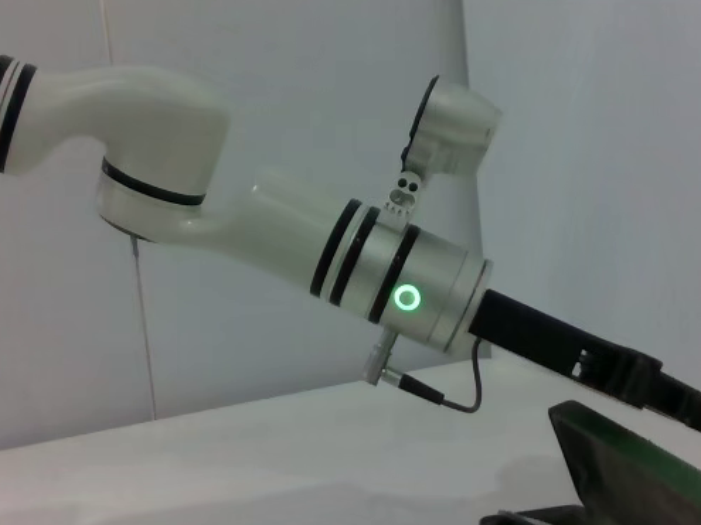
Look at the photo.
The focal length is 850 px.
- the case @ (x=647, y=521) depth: 40.9 cm
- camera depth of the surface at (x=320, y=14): 86.1 cm
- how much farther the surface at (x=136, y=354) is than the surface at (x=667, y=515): 42.8 cm
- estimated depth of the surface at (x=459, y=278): 43.3 cm
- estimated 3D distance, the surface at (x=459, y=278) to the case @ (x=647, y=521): 14.5 cm
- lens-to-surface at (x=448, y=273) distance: 43.3 cm
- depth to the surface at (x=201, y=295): 84.1 cm
